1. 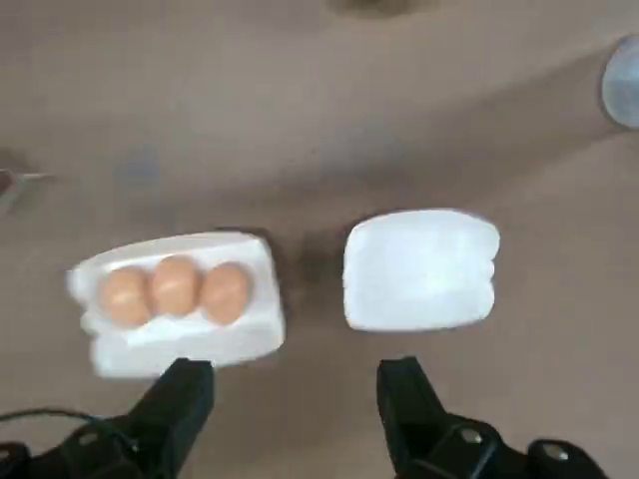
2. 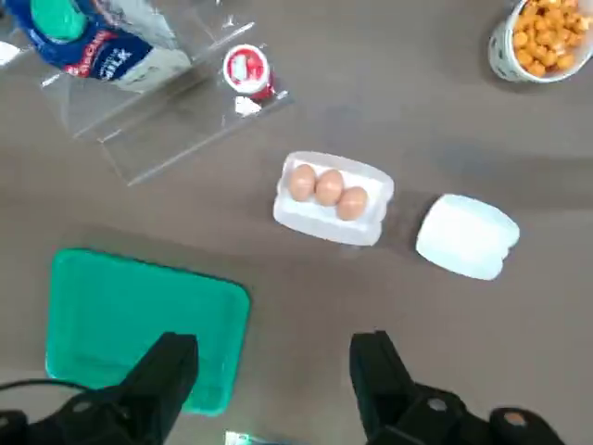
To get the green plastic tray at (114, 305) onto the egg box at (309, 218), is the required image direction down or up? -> up
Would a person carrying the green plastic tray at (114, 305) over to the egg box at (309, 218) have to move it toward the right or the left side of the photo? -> right
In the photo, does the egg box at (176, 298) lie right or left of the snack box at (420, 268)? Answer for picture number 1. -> left
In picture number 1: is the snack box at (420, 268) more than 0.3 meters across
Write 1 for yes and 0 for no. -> 0
